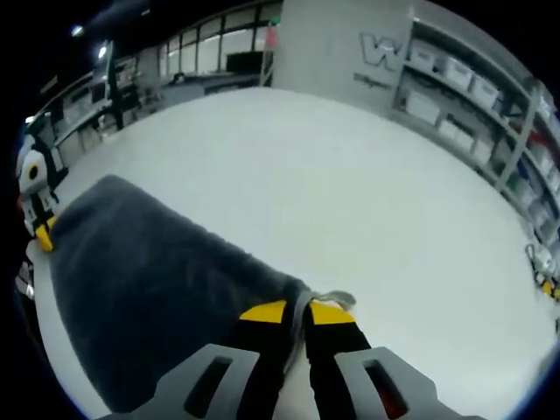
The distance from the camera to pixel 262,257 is 0.156m.
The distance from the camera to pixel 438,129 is 1.370m.
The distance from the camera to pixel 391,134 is 0.491m.
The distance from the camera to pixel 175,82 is 1.663m.
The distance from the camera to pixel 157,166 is 0.238m.
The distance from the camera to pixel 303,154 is 0.293m.
